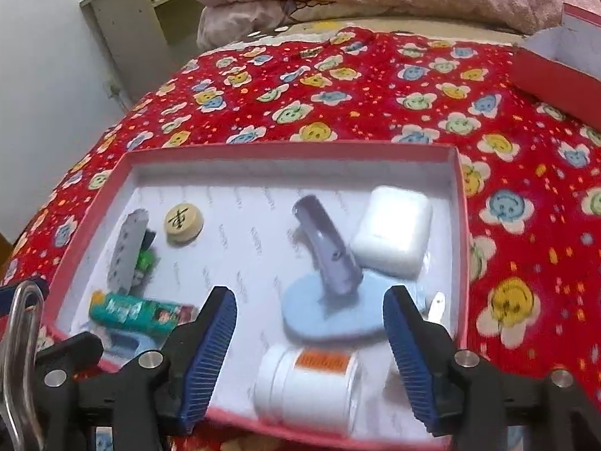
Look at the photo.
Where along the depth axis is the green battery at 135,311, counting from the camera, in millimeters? Its depth is about 190mm.
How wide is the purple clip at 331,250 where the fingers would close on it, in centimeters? Somewhere near 2.0cm.
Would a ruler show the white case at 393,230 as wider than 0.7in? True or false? True.
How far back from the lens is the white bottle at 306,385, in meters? I'd estimate 0.129m.
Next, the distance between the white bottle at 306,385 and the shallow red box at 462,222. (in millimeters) Best guess: 118mm.
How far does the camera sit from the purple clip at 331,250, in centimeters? That's 18.7cm.
